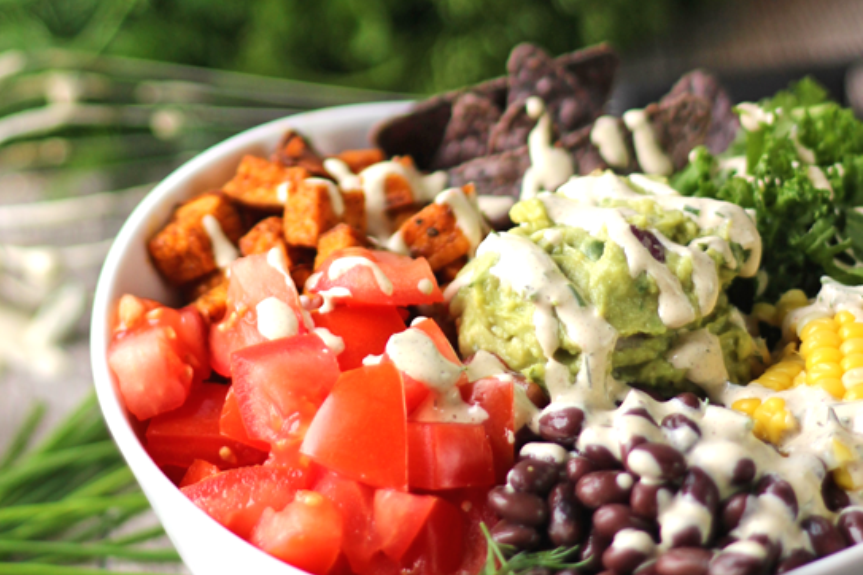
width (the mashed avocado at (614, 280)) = 56 mm
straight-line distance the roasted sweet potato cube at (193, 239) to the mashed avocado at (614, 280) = 103 mm
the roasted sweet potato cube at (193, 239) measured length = 23 mm
